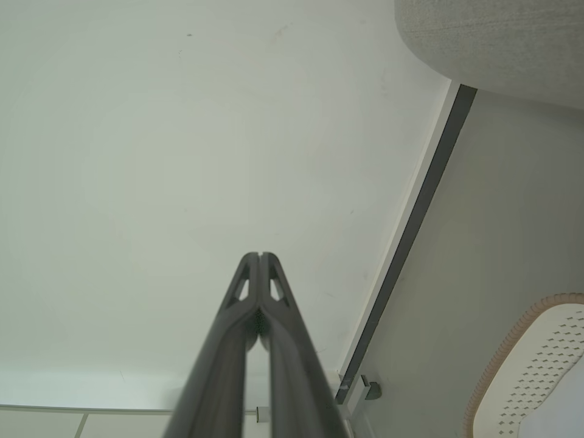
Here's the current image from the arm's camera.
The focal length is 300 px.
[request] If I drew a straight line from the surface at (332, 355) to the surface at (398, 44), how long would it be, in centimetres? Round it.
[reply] Roughly 94 centimetres.
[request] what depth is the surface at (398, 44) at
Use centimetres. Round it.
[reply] 61 centimetres.
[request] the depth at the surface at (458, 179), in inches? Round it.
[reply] Its depth is about 28 inches.
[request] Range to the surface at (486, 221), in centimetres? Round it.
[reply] About 63 centimetres from the camera.
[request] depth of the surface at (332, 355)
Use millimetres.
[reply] It's 1051 millimetres away.
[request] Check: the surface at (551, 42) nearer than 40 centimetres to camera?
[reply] yes
